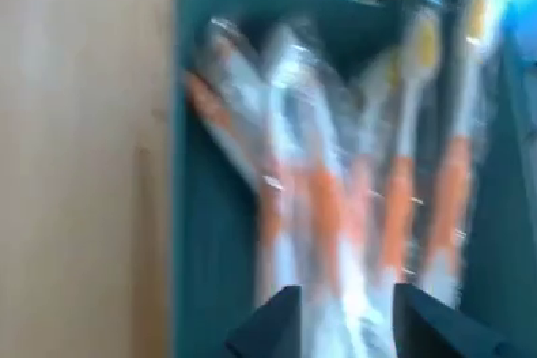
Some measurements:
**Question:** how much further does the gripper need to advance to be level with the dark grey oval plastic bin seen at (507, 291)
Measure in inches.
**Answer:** I'd say 2.7 in.

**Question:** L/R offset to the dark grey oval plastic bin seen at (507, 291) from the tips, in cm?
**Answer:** Close to 7.3 cm right.

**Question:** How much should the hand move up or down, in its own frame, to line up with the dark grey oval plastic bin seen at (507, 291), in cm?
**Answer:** You'd move 3.5 cm down.

